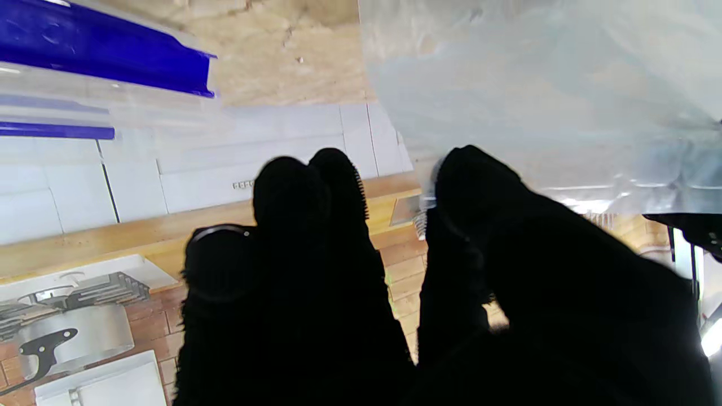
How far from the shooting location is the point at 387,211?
515 millimetres

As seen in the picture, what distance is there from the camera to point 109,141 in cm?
34.8

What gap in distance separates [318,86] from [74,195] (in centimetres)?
29.8

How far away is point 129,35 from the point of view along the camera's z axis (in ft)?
0.525

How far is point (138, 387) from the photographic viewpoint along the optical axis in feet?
1.171

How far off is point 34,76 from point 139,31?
147 mm

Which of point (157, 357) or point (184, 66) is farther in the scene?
point (157, 357)

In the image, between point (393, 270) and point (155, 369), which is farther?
point (393, 270)

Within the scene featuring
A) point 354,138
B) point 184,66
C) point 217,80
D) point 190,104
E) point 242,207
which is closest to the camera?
point 184,66

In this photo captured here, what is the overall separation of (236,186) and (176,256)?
0.375 feet

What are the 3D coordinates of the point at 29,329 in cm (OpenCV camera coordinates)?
(-34.9, 13.3, 31.7)

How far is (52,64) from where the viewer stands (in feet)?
0.455

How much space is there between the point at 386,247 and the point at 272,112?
267mm

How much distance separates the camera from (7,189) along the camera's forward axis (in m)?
0.309

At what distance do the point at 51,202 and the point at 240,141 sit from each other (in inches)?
8.27

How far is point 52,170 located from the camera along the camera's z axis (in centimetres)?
32.7

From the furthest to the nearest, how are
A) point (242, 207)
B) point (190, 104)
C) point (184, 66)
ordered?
1. point (242, 207)
2. point (190, 104)
3. point (184, 66)

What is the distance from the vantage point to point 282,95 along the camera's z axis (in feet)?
1.199

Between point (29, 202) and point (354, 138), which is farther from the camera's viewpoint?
point (354, 138)

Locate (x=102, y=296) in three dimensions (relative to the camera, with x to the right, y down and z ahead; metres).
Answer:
(-0.298, 0.109, 0.352)

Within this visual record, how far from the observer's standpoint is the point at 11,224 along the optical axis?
1.026 feet

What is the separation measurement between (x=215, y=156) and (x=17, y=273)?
233 millimetres

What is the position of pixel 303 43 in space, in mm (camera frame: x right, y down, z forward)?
(-46, -128, 246)
